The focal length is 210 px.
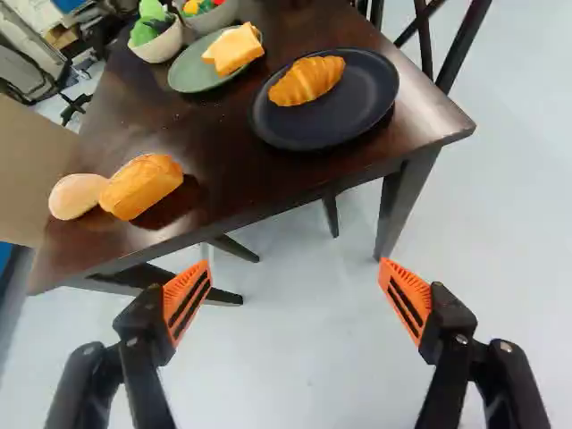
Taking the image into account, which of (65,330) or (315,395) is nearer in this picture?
(315,395)

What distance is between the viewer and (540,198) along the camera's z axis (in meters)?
0.869

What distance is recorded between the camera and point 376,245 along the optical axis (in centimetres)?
80.4

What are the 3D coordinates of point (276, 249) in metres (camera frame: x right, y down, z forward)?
(-0.086, 0.131, 1.034)

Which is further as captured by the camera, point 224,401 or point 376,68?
point 224,401

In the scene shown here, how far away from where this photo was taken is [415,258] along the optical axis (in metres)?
0.896

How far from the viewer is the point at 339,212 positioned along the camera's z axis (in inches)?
40.57

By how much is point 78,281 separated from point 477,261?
1198 millimetres

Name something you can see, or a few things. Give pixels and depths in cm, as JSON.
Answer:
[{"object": "croissant", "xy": [307, 79], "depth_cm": 35.7}, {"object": "dark plate", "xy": [343, 123], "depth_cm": 33.3}, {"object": "green plate", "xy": [184, 78], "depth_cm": 53.3}]

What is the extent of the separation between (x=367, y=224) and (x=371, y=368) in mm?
564

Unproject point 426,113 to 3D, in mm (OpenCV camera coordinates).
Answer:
(193, -159, 311)

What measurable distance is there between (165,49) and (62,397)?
784 millimetres

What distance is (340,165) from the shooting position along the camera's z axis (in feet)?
1.004

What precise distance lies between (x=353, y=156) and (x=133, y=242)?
366 mm

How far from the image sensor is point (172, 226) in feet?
1.095

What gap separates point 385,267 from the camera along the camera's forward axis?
0.168 meters

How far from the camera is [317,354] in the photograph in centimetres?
82.1

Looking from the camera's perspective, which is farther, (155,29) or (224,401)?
(224,401)
